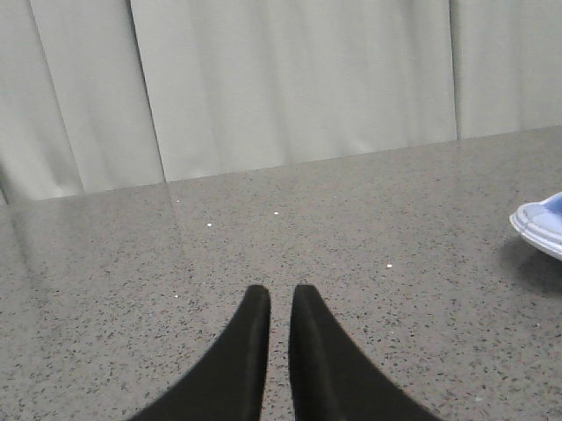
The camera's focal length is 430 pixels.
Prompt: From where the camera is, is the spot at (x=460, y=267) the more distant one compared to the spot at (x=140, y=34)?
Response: nope

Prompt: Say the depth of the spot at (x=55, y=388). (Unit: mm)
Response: 260

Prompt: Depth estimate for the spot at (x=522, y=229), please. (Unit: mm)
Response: 279

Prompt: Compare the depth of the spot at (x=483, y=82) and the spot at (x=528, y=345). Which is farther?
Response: spot at (x=483, y=82)

